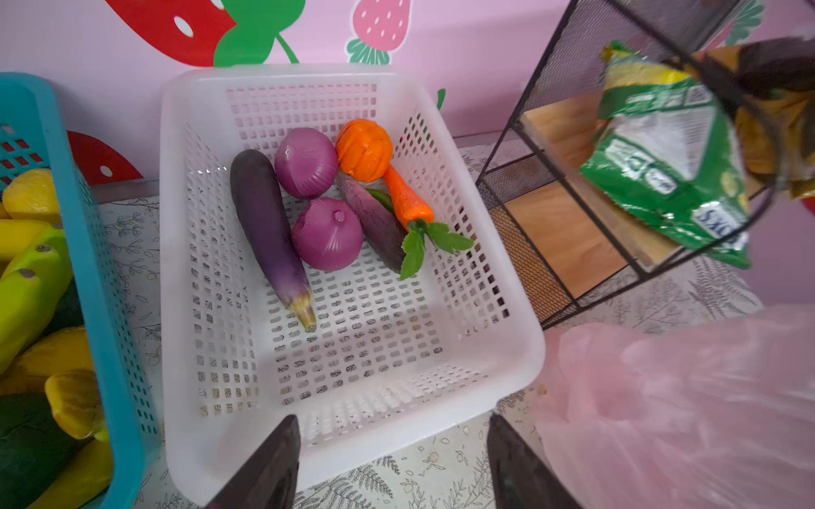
[request] Moving the center of a region of interest from the carrot over to the eggplant, is the horizontal move to the left or right?
A. right B. left
[reply] B. left
[request] If a robot mixed up left and right and fetched what it thought was the right one of the carrot and the eggplant in this image, which would it bring, the carrot or the eggplant?
A. the carrot B. the eggplant
[reply] B. the eggplant
[request] Starting a slow downward pan at the top of the picture, which would a viewer see before the other: the eggplant or the orange pumpkin?
A. the eggplant B. the orange pumpkin
[reply] B. the orange pumpkin
